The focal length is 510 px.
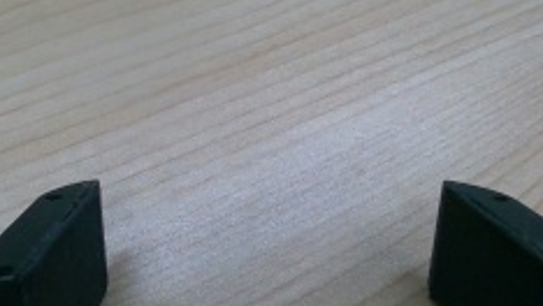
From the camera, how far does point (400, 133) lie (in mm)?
127

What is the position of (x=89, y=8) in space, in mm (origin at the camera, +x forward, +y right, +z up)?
(143, -53, 42)

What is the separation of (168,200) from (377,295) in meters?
0.049

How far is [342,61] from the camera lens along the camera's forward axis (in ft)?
0.457

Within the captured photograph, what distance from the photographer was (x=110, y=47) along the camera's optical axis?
135 mm

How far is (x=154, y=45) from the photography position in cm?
13.7

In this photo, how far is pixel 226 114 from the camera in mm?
126

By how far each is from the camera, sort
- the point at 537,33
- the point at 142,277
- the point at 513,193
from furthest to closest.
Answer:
the point at 537,33, the point at 513,193, the point at 142,277

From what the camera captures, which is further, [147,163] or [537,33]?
[537,33]

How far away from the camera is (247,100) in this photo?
0.423 ft

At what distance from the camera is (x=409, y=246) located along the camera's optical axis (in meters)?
0.110

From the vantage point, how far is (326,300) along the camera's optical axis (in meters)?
0.102

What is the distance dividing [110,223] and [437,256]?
0.066 meters

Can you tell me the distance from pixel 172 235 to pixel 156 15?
0.226 ft

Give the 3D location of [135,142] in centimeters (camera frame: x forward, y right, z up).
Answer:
(11.9, -3.3, 0.2)

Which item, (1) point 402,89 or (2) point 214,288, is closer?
(2) point 214,288

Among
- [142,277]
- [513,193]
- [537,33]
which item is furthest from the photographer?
[537,33]

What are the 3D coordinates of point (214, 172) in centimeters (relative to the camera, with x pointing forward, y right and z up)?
(11.6, -1.3, -0.5)

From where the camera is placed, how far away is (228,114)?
0.413ft

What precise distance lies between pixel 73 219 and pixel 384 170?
7.4cm

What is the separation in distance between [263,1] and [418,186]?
0.231ft

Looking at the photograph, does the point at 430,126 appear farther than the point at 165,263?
Yes

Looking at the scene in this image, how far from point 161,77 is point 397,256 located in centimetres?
7.3
